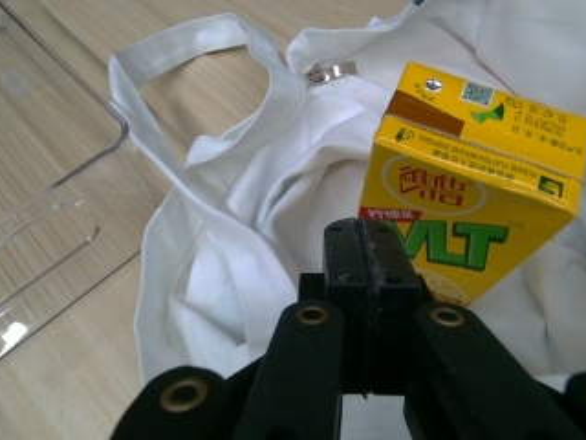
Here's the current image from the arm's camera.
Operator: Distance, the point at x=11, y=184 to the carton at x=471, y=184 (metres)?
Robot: 0.270 m
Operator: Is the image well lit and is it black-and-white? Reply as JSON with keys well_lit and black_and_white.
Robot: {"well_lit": true, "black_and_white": false}
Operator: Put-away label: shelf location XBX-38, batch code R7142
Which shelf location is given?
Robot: XBX-38
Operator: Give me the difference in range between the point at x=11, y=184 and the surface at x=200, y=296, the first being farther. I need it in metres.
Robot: 0.069 m
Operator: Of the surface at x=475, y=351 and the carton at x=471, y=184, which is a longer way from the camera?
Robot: the carton at x=471, y=184
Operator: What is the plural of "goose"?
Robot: Geese
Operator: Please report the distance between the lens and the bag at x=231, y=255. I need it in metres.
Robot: 0.183 m
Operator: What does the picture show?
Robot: A black gripper reaches toward a yellow drink carton lying on white fabric, with a clear plastic item on a wood-grain surface to the left.
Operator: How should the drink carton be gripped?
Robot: Gently, without squeezing it
